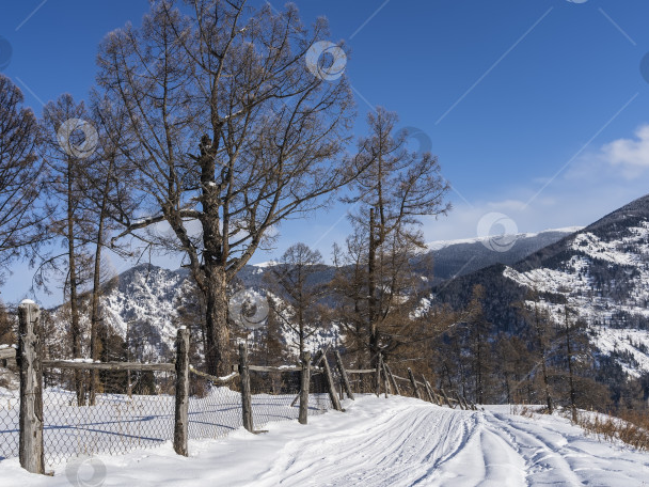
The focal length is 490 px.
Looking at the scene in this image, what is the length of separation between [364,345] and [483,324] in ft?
73.7

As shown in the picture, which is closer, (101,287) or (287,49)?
(287,49)

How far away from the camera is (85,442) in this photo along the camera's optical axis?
6714mm

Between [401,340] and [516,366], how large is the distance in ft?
87.0

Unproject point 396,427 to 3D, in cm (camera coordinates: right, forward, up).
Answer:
(151, 1043, -388)

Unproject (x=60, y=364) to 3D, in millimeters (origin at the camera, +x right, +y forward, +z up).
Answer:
(-2776, 5097, -1273)

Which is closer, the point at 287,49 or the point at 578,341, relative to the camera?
the point at 287,49

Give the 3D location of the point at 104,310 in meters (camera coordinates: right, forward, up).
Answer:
(-9.66, 21.32, -2.93)

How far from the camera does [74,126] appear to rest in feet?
47.2

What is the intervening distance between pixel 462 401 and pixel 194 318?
51.3 ft

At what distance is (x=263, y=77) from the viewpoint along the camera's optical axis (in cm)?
1275

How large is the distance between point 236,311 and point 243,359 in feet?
55.7

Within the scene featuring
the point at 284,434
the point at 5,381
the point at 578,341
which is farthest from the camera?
the point at 578,341

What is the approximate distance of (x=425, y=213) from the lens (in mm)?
21456

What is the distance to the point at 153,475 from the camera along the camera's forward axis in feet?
16.6

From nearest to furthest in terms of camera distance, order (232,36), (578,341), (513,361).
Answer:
(232,36)
(578,341)
(513,361)

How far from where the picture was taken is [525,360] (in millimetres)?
40992

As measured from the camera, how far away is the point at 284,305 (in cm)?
2911

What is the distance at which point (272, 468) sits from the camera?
5999mm

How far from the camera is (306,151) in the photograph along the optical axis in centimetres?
1330

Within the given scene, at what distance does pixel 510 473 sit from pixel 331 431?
405 cm

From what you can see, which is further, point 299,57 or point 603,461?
point 299,57

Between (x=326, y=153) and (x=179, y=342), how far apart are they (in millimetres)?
8075
